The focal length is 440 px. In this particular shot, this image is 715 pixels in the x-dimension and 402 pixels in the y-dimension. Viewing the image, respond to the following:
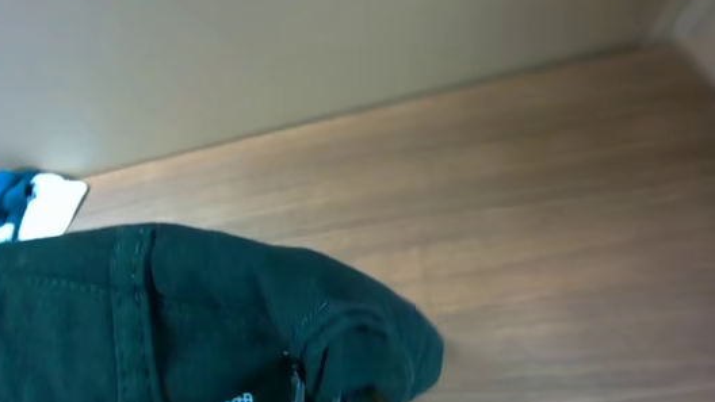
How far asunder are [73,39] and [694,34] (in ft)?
3.034

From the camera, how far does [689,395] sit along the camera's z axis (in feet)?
1.594

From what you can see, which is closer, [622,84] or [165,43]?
[165,43]

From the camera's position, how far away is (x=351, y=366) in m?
0.077

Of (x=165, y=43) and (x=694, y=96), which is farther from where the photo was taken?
(x=694, y=96)

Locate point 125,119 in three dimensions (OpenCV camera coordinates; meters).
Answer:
(-0.397, -0.139, 0.720)

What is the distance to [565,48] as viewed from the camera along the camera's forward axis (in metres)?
0.742

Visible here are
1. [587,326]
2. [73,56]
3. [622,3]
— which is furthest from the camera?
[622,3]

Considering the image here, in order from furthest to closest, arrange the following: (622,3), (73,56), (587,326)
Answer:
(622,3) → (73,56) → (587,326)

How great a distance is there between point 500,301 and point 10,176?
844 millimetres

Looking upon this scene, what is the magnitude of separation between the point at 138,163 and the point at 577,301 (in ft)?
2.509

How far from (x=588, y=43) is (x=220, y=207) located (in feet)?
2.192

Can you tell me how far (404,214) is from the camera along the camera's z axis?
0.663m

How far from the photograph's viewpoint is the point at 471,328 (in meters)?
0.557

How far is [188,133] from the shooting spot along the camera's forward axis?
77.5 centimetres

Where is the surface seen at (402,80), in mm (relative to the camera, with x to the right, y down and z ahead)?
(75, -203, 748)

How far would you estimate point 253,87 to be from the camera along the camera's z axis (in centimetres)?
70.6

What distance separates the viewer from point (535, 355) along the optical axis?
52.9cm

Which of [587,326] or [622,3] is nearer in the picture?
[587,326]

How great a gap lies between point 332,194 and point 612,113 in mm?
448

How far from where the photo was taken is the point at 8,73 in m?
0.603

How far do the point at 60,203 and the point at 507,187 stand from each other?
0.784 m

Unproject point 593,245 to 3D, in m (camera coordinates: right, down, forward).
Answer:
(0.305, 0.058, 0.590)
